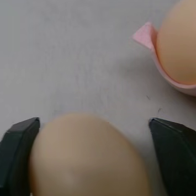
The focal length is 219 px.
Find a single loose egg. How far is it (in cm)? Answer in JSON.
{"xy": [89, 174], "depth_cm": 6.8}
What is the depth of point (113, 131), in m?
0.081
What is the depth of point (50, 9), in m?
0.146
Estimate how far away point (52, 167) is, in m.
0.071
